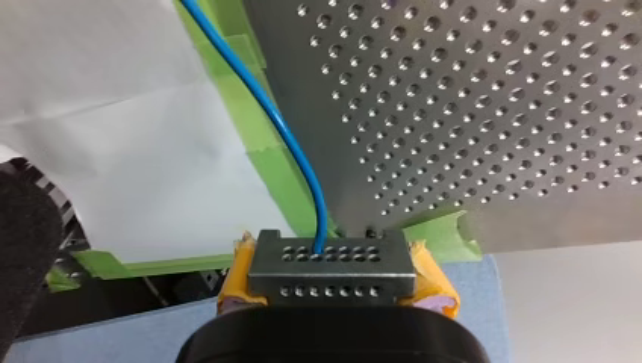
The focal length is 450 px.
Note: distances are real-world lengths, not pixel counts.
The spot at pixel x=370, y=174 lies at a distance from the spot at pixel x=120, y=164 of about 23.1 cm.
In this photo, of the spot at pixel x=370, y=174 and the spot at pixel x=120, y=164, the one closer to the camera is the spot at pixel x=370, y=174.
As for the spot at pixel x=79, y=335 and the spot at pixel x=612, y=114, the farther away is the spot at pixel x=79, y=335.
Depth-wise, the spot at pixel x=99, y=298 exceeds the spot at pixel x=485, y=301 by 18.4 cm.
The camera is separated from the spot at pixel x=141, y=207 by 45.8 cm.
